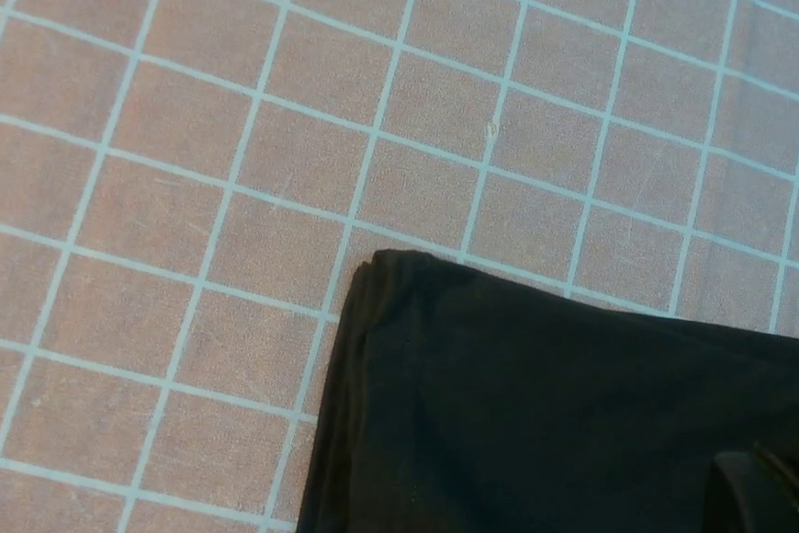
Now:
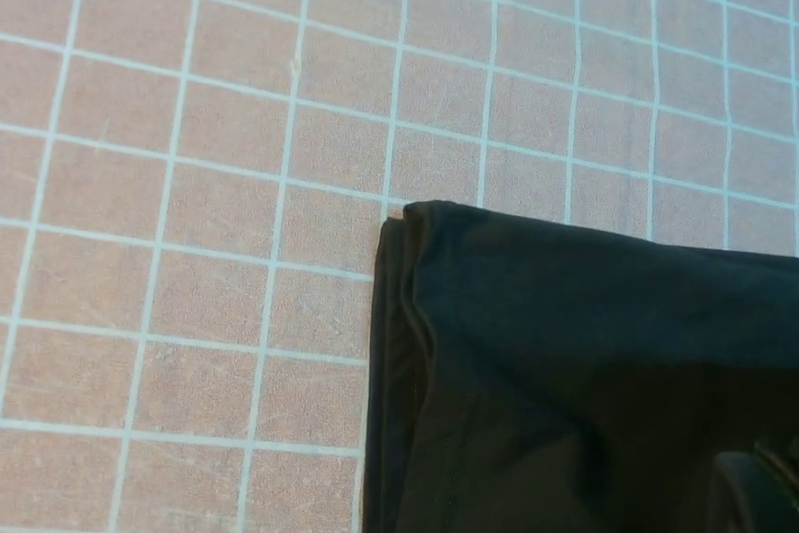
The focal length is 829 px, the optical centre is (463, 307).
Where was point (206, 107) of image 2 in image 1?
[392, 169]
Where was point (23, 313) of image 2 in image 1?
[178, 377]
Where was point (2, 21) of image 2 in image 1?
[196, 57]
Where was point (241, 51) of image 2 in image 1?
[436, 109]
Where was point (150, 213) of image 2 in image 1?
[320, 281]
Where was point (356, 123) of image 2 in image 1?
[549, 199]
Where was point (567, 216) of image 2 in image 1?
[770, 327]
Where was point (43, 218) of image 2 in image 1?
[211, 275]
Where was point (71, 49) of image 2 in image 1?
[262, 93]
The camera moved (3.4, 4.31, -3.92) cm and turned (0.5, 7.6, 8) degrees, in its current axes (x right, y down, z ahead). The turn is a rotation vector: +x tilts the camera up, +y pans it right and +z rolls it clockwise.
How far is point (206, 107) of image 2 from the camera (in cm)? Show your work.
Same point in image 1: (392, 169)
Lens distortion: small
With the camera's turn undone = (392, 169) rotated by (-0.5, -7.6, -8) degrees = (261, 193)
Parallax in y = 193 - 107 = 86 px
Pixels from centre = 193 - 307 = -114 px
Depth = (focal length · move down - pixels from centre · move ahead) / parallax = (829 · 4.31 - (-114) · (-3.92)) / 86 = (3572.99 - 446.88) / 86 = 3126.11 / 86 = 36.4 cm
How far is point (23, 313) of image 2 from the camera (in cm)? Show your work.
Same point in image 1: (178, 377)
Lens distortion: small
With the camera's turn undone = (178, 377) rotated by (-0.5, -7.6, -8) degrees = (63, 438)
Parallax in y = 438 - 313 = 125 px
Pixels from centre = 438 - 307 = 131 px
Depth = (focal length · move down - pixels from centre · move ahead) / parallax = (829 · 4.31 - 131 · (-3.92)) / 125 = (3572.99 - (-513.52)) / 125 = 4086.51 / 125 = 32.7 cm
